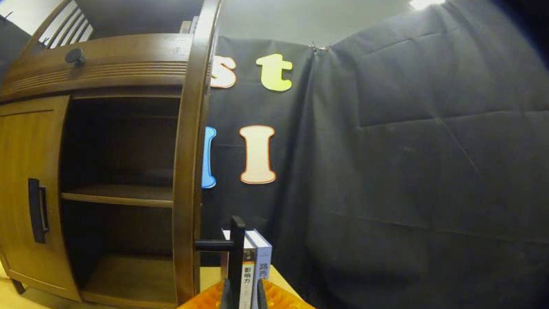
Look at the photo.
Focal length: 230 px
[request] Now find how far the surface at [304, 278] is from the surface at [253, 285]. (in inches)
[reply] 18.7
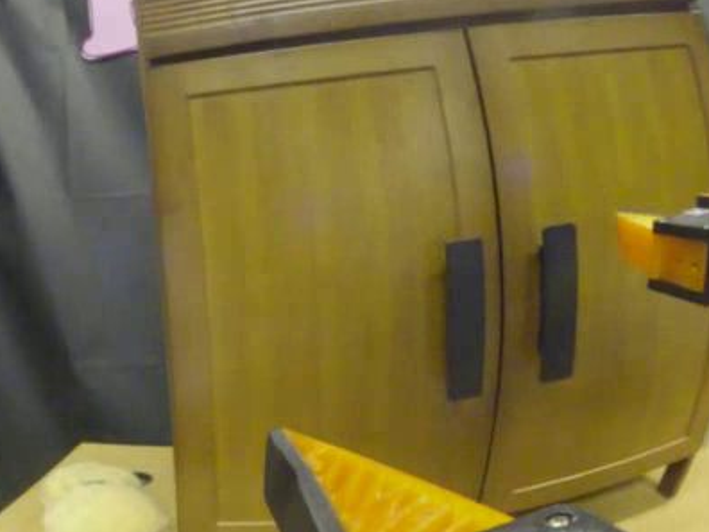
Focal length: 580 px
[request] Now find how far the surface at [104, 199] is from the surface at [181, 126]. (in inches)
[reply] 33.4
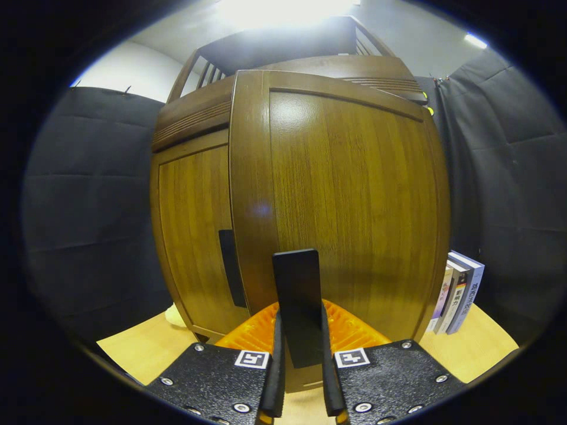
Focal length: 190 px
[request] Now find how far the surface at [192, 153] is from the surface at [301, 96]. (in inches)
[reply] 9.6
